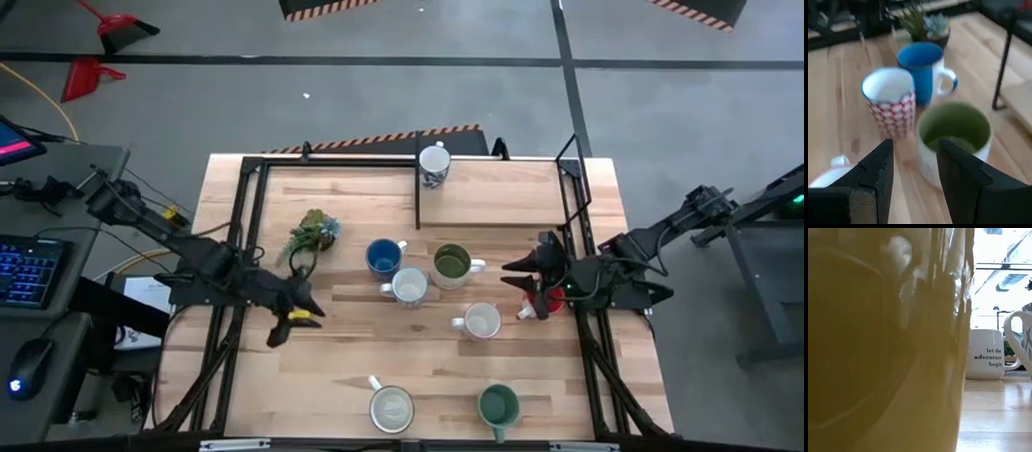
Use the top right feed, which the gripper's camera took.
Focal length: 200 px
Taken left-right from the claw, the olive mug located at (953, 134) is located 8.2 cm to the right.
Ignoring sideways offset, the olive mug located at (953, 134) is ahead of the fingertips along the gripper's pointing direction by 20.4 cm.
